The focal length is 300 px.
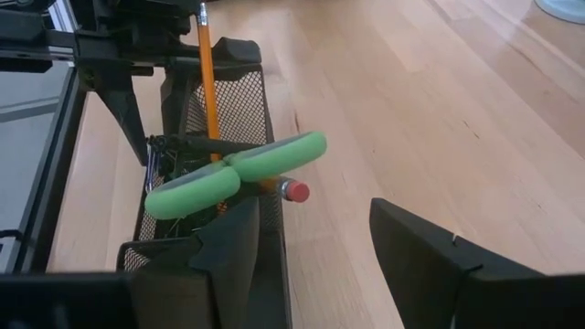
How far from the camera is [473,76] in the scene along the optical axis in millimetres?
338

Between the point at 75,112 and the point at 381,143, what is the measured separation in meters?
0.345

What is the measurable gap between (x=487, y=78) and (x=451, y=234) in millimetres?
339

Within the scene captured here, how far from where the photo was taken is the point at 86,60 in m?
0.189

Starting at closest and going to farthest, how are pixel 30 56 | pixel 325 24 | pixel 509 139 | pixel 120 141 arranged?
pixel 30 56, pixel 509 139, pixel 120 141, pixel 325 24

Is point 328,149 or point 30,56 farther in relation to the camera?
point 328,149

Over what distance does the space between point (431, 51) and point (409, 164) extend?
0.183 meters

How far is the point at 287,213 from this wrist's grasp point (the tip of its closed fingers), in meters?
0.146

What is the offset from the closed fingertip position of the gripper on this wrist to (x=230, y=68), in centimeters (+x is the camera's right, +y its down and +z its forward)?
(-5.3, -8.7, 10.0)

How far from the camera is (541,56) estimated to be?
35.1cm

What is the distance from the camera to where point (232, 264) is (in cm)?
6.8

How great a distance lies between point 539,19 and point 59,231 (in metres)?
0.611

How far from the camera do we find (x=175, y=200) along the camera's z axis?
0.096m

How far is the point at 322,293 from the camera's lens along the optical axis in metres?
0.213

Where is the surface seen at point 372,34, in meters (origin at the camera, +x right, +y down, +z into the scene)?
(0.110, -0.176, 0.396)

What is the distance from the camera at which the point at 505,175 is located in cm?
26.1

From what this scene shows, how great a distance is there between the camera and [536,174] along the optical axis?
0.851ft

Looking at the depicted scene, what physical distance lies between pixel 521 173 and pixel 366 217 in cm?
14.9

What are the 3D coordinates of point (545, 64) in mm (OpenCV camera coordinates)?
(298, -118, 342)

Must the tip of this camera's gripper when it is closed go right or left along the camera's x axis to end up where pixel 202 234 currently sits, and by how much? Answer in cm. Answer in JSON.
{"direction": "left", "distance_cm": 3.2}

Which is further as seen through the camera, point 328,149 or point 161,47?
point 328,149

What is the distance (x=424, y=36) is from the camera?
0.388 metres

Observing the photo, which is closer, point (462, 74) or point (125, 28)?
point (125, 28)

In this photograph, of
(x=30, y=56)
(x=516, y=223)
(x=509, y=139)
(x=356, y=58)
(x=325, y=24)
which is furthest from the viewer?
(x=325, y=24)

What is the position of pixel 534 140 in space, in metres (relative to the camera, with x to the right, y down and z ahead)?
(0.234, -0.024, 0.280)

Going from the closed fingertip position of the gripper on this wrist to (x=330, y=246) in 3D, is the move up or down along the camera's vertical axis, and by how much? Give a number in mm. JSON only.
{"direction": "down", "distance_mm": 46}

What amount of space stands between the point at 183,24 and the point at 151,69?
0.042 m
